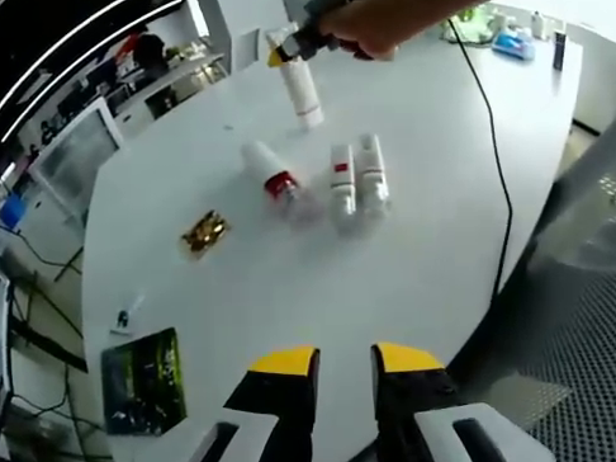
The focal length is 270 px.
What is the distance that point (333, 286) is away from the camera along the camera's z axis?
243 mm

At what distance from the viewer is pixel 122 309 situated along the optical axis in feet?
0.991

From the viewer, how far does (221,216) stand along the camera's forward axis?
0.357 meters

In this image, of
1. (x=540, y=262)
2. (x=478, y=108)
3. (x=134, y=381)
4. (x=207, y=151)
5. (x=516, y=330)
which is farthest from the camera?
(x=207, y=151)

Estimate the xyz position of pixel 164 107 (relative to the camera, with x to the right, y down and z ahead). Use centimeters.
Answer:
(-233.1, -190.2, 349.6)

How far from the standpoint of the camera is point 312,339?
216mm

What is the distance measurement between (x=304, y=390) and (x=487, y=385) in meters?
0.163

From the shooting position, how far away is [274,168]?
0.323 metres

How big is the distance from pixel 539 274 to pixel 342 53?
0.867 m

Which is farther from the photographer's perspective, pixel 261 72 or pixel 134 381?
pixel 261 72

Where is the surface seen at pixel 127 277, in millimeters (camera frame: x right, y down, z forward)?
(-279, 71, 341)

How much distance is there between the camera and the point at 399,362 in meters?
0.088

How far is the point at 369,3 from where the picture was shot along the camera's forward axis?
0.187 meters

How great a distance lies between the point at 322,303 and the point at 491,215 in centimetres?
19.6

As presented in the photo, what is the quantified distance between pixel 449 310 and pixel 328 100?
0.460m

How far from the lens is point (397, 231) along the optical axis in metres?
0.260

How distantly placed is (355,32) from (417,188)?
0.611ft

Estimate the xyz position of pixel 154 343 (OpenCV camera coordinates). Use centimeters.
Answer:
(-17.7, 12.6, 25.0)

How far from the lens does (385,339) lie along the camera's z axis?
0.197 meters

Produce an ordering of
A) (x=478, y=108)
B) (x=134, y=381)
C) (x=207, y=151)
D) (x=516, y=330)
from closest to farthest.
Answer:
(x=516, y=330)
(x=134, y=381)
(x=478, y=108)
(x=207, y=151)

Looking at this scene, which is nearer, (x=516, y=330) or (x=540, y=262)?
(x=516, y=330)

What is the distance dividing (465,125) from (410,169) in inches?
5.91

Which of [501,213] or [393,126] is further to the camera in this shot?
[393,126]
